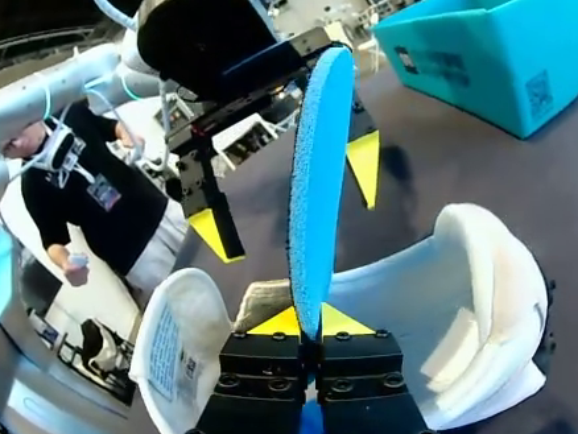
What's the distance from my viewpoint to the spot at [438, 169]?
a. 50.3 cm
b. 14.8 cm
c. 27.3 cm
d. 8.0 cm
c

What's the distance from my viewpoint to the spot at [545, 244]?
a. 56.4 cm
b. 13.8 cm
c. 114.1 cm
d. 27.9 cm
b

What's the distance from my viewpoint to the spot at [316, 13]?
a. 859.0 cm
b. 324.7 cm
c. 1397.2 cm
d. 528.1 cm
d

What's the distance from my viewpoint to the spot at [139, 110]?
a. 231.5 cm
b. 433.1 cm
b

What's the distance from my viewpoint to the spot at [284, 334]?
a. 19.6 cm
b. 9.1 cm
b

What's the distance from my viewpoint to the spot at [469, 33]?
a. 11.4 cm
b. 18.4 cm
b

